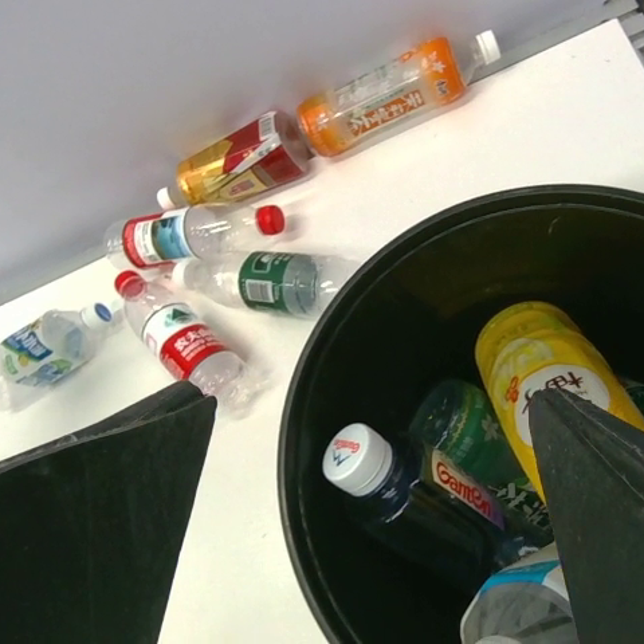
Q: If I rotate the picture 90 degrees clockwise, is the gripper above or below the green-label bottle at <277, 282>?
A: Below
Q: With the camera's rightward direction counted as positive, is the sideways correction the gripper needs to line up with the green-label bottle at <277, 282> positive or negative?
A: Negative
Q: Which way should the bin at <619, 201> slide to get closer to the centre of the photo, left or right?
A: Left
